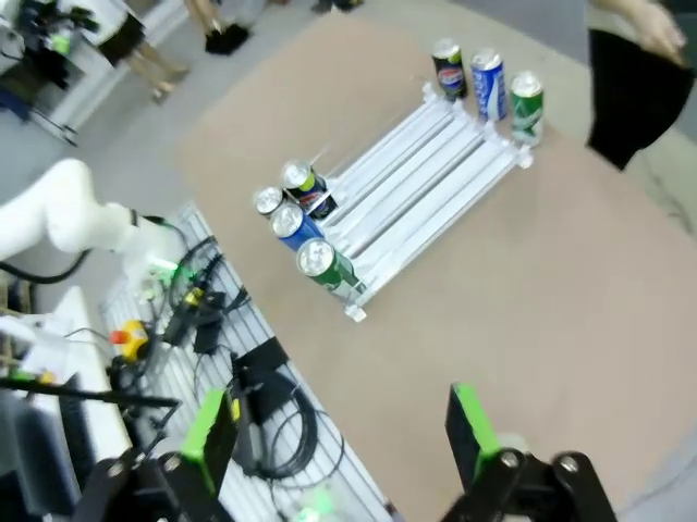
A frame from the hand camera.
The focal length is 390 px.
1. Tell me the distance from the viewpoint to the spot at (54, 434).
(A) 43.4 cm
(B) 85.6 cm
(B)
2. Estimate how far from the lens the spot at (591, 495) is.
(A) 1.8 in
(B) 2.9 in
(B)
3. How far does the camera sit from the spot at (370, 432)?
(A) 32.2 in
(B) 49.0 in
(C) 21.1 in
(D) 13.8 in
(C)
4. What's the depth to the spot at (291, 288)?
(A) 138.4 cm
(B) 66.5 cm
(B)
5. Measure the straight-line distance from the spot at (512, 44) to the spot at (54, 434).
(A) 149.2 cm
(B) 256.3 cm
(B)
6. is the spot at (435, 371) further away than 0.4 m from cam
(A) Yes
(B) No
(A)
